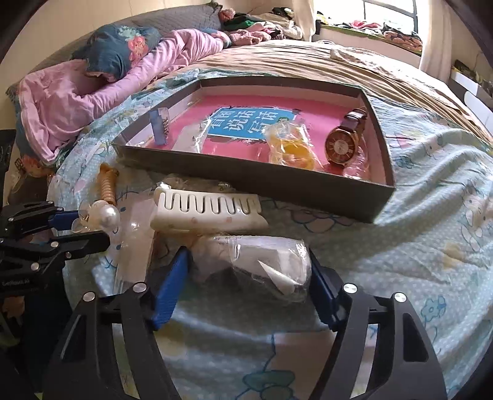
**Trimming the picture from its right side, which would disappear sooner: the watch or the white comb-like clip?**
The watch

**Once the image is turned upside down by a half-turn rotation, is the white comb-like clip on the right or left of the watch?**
Right

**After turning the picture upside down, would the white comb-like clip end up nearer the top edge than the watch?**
Yes

